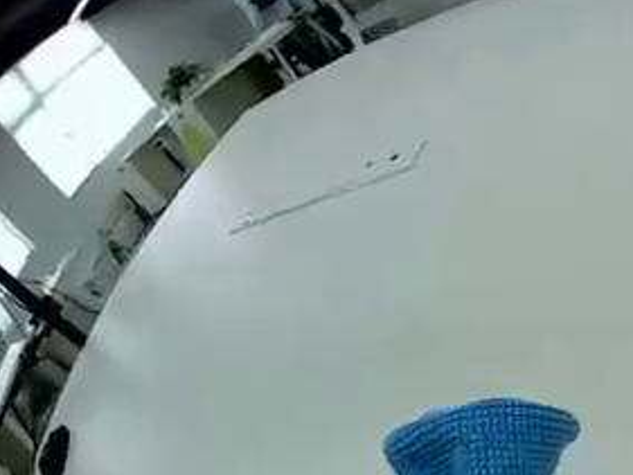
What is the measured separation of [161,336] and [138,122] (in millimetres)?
5158

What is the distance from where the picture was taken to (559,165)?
0.336 meters

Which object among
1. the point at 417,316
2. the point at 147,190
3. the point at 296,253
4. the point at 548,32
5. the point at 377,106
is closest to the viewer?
the point at 417,316

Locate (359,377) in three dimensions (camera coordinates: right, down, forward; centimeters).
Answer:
(2.8, 9.4, 31.0)

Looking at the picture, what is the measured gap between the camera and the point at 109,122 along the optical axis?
497.7cm

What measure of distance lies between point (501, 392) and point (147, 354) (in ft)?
1.624

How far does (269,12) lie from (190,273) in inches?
169.48

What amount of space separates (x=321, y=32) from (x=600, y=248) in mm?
3990

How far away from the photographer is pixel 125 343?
0.693 m

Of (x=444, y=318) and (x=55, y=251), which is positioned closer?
(x=444, y=318)

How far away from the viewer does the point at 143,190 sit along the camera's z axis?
191.00 inches

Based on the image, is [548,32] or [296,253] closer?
[296,253]

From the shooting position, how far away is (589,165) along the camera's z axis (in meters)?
0.315

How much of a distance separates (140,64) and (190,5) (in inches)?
35.71

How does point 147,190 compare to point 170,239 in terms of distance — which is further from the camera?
point 147,190

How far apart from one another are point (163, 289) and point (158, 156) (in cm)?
447.0

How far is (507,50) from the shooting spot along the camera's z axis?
0.573 m

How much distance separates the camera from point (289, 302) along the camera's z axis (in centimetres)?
43.7

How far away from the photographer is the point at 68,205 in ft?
15.434

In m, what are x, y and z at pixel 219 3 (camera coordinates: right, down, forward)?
(-1.368, -2.899, 5.309)

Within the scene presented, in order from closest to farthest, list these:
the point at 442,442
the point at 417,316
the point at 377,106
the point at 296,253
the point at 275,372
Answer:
the point at 442,442 → the point at 417,316 → the point at 275,372 → the point at 296,253 → the point at 377,106

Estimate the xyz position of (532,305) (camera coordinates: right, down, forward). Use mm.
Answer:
(128, 38, 258)

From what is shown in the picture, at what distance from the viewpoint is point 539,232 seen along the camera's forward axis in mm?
297
